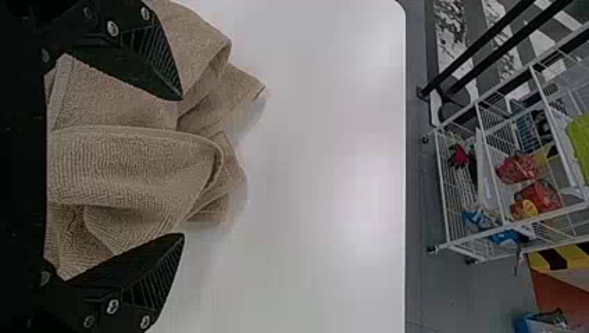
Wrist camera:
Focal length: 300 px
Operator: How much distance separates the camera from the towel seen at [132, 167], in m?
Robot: Around 0.218 m.
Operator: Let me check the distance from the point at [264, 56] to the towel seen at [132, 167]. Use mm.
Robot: Around 285 mm.
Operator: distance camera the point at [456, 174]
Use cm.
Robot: Around 163.3 cm.
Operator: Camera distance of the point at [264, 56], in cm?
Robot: Around 44.2 cm.
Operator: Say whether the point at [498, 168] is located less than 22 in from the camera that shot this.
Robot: No.
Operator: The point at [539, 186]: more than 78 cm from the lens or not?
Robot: Yes.
